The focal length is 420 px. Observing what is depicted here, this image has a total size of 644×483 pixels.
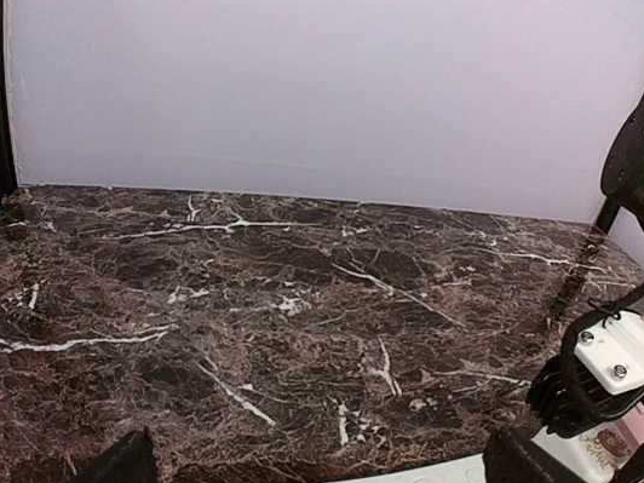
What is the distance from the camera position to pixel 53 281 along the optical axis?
37.2cm

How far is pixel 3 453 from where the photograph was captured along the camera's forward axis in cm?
21.1

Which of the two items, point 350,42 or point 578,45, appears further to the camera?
point 578,45

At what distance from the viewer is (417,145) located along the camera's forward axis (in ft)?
2.11

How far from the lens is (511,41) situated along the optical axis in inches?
22.36

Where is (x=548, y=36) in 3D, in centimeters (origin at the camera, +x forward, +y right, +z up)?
(57.1, 38.4, 34.3)

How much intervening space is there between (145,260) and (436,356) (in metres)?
0.32

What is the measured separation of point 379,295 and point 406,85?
1.074 feet

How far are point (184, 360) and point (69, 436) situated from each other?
119 mm

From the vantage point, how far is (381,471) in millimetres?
273

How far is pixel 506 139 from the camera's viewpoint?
665 mm

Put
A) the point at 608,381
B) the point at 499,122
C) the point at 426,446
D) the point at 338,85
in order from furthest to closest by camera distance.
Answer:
the point at 499,122 → the point at 338,85 → the point at 426,446 → the point at 608,381

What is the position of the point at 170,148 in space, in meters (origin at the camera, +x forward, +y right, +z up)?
(0.573, -0.223, 0.137)

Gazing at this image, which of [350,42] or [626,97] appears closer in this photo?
[350,42]

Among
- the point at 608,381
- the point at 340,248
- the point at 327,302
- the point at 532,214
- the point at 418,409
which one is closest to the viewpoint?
the point at 608,381

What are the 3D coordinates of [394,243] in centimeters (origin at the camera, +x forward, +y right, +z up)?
(55.7, 9.7, -0.3)

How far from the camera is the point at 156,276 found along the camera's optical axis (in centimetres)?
41.3

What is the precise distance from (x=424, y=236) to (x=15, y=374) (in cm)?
52.8

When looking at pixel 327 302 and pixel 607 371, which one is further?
pixel 327 302

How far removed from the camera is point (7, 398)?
0.815 ft

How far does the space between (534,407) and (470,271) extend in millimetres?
380

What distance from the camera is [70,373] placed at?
0.948 feet

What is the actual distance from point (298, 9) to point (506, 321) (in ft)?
1.57
